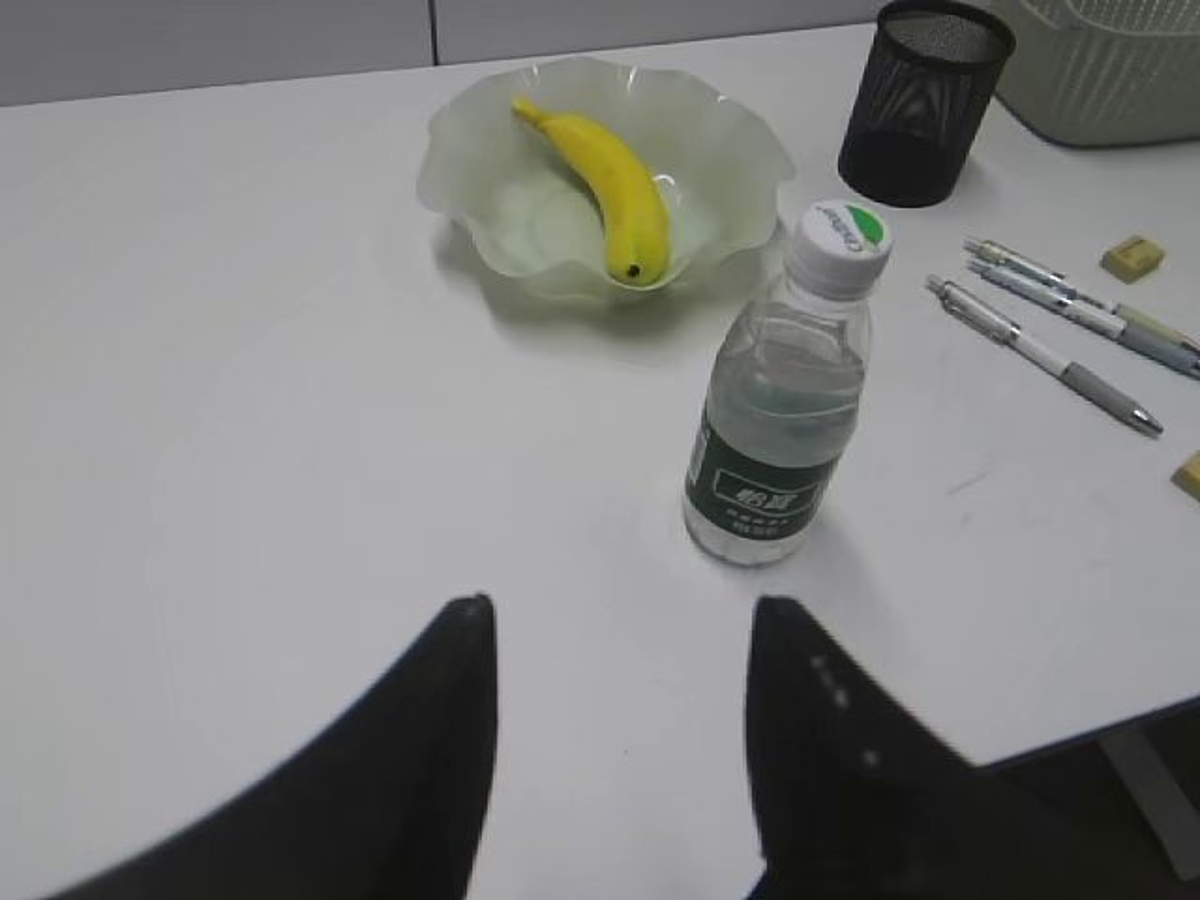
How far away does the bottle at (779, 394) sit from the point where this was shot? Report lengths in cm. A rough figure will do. 33 cm
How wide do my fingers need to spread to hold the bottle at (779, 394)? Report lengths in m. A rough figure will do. 0.05 m
